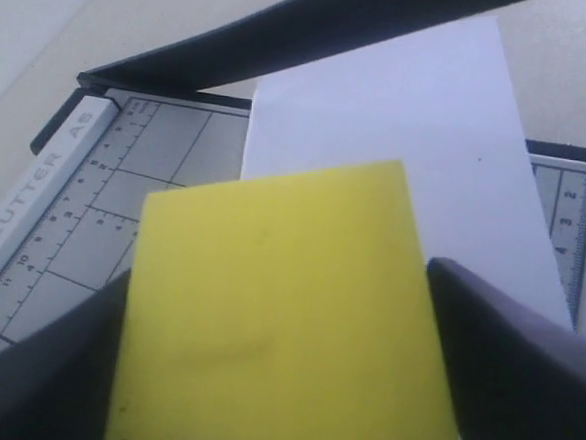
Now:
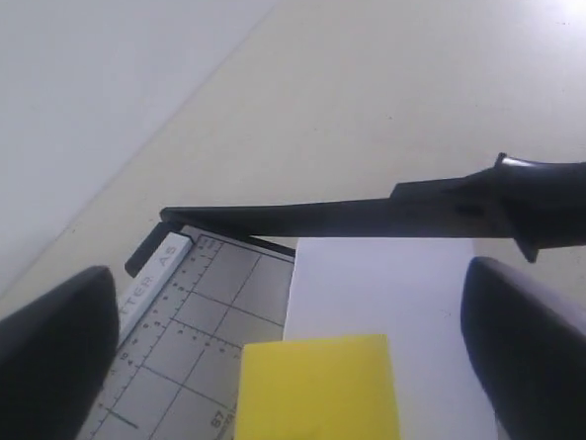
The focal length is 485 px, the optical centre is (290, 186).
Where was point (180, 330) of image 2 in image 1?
[99, 220]
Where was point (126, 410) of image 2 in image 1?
[22, 331]
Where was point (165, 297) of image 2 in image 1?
[80, 179]
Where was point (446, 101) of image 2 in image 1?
out of view
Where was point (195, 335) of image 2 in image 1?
[119, 224]
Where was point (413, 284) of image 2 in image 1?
[432, 124]
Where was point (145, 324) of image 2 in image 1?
[52, 217]
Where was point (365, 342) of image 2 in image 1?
[356, 178]
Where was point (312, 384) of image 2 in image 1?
[263, 252]
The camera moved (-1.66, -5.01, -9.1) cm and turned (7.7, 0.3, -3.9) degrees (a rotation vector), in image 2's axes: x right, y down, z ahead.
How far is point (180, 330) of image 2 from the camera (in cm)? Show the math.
Same point in image 1: (99, 220)
Lens distortion: small
Corrected for the turn = (99, 220) rotated by (-7.7, -0.3, 3.9) degrees = (89, 273)
Disparity in x = 89 - 180 = -91 px
Pixels from centre = 89 - 290 = -201 px
Depth = (focal length × move right - pixels from centre × move ahead) / disparity = (485 × (-1.66) - (-201) × (-9.1)) / (-91) = (-805.1 - 1829.1) / (-91) = -2634.2 / (-91) = 28.9 cm
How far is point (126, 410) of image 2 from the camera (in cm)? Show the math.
Same point in image 1: (22, 331)
Lens distortion: small
Corrected for the turn = (22, 331) rotated by (-7.7, -0.3, 3.9) degrees = (-7, 386)
Disparity in x = -7 - 126 = -133 px
Pixels from centre = -7 - 290 = -297 px
Depth = (focal length × move right - pixels from centre × move ahead) / disparity = (485 × (-1.66) - (-297) × (-9.1)) / (-133) = (-805.1 - 2702.7) / (-133) = -3507.8 / (-133) = 26.4 cm
